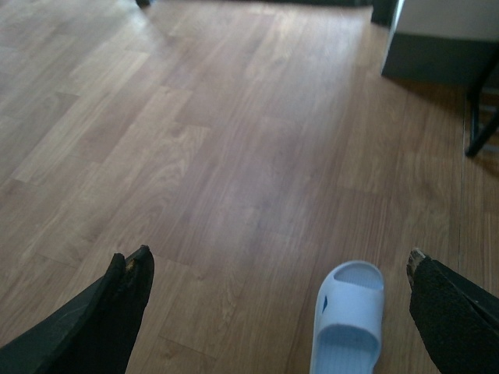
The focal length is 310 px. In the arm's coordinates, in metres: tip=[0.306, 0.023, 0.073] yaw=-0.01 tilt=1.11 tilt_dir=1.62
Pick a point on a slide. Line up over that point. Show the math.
Slide: pixel (351, 315)
Where the gripper would land: (284, 365)
Error right in the image ~ 0.089 m
Error up in the image ~ 0.049 m
Image right, in the arm's axes = (cos(yaw), sin(yaw)) = (cos(-0.01), sin(-0.01)) = (1.000, -0.010)
Image up, in the arm's axes = (-sin(yaw), cos(yaw)) = (0.010, 1.000)
Move = error right * image right + error up * image up = 0.089 * (1.000, -0.010) + 0.049 * (0.010, 1.000) = (0.089, 0.048) m
Target = tip + move = (0.306, 0.023) + (0.089, 0.048) = (0.395, 0.071) m
Distance to move = sqrt(0.089**2 + 0.048**2) = 0.101 m
Lined up before moving (within 0.02 m)? 0.101 >= 0.02, so no
